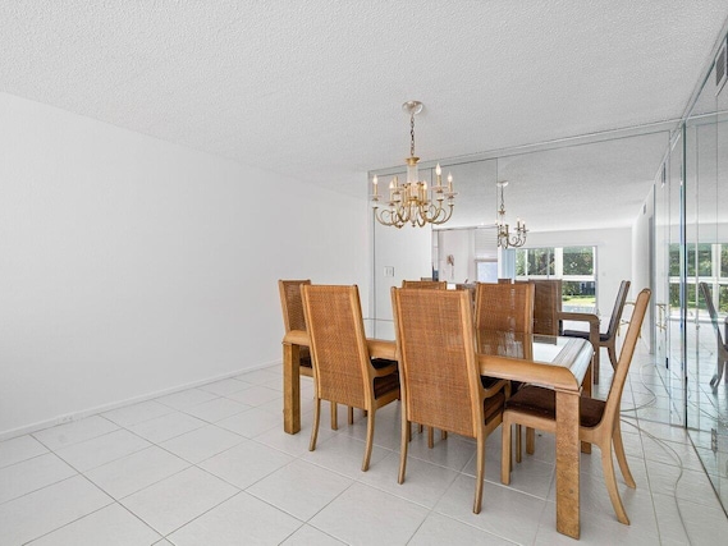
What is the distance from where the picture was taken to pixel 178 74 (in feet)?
7.14

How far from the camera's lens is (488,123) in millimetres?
3027

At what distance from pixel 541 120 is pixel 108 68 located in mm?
3050

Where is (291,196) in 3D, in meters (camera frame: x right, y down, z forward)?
(-0.92, -0.96, 4.55)

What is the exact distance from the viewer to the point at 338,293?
2.03 metres

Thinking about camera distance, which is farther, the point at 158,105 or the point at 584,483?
the point at 158,105

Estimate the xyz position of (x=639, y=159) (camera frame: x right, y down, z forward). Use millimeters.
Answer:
(2695, -1119, 3698)

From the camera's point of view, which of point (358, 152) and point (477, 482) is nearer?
point (477, 482)

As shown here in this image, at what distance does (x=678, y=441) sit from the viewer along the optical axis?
2442 millimetres

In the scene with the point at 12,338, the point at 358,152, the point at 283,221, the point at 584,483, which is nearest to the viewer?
the point at 584,483

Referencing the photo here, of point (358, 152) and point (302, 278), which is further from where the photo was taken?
point (302, 278)

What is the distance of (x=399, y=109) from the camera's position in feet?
8.87

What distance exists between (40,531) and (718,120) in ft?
12.2

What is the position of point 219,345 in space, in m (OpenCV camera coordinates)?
(-1.49, 0.75, 3.71)

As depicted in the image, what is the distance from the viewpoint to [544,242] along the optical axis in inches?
175

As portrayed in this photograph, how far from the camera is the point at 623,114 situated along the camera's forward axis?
285 cm

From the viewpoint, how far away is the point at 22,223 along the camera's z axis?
96.2 inches

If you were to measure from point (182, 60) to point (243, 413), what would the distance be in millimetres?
2436

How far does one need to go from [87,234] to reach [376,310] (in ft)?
11.0

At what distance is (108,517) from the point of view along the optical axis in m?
1.62

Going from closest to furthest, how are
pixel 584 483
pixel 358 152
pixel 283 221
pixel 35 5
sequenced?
pixel 35 5 < pixel 584 483 < pixel 358 152 < pixel 283 221

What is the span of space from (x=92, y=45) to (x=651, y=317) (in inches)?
220

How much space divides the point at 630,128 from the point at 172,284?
4.20 metres
